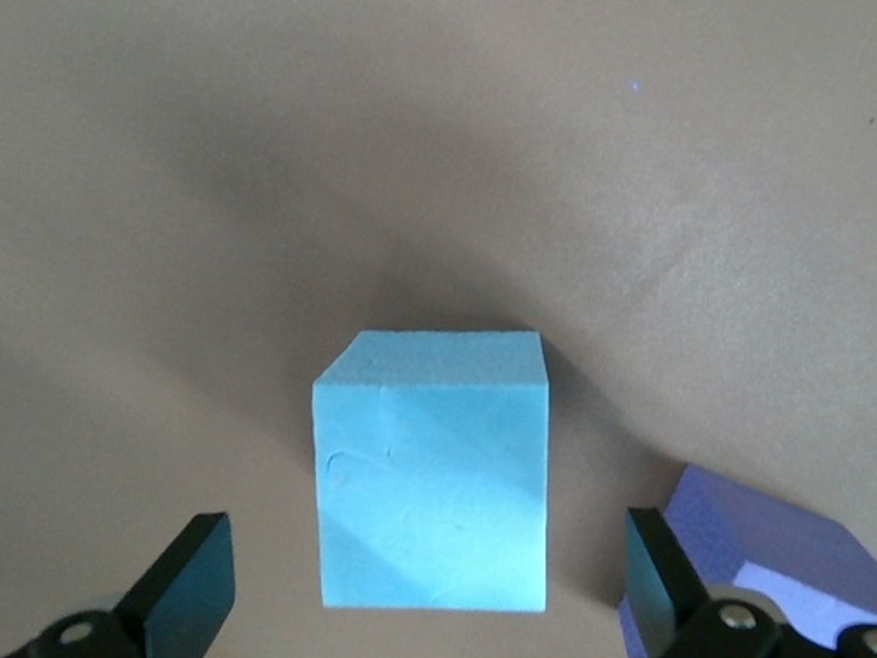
The distance from the fingertips to the purple block at 798,570 is 10 centimetres.
For a straight-on approach to the light blue block at 434,467, shift the end effector 0 centimetres to the right and 1 centimetre up.
In camera coordinates, the light blue block at 434,467 has a depth of 17 centimetres.
